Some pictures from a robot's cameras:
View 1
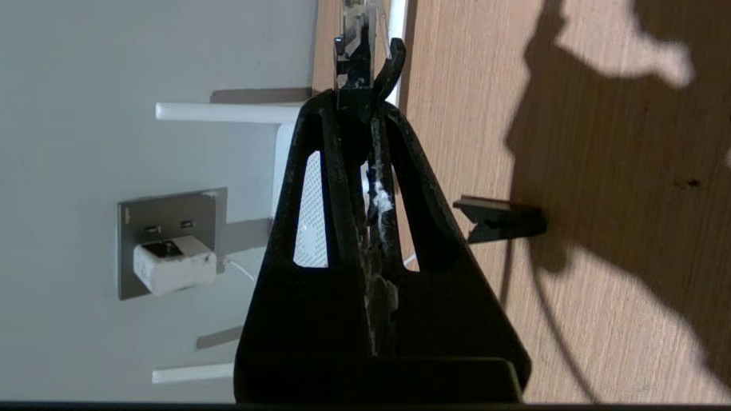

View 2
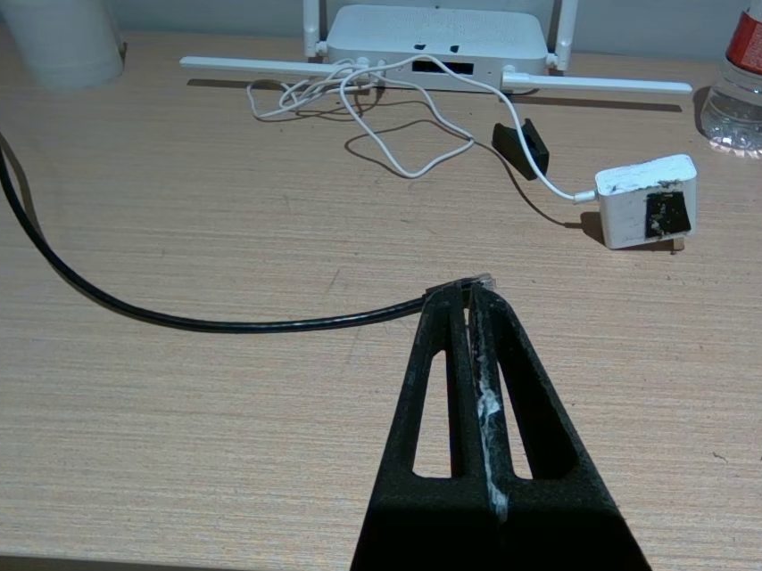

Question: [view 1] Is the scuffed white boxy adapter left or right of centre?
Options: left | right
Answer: left

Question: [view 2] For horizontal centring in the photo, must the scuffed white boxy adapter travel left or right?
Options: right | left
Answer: left

